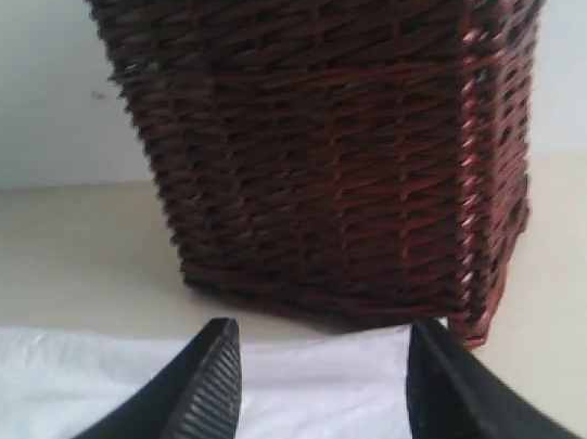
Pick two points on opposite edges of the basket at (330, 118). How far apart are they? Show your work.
Actual size ≈ 29.7 cm
Edge pixels: (148, 157), (524, 157)
Size in the image = 524 - 148 = 376 px
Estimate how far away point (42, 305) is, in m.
0.519
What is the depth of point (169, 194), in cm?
44.4
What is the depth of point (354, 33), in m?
0.300
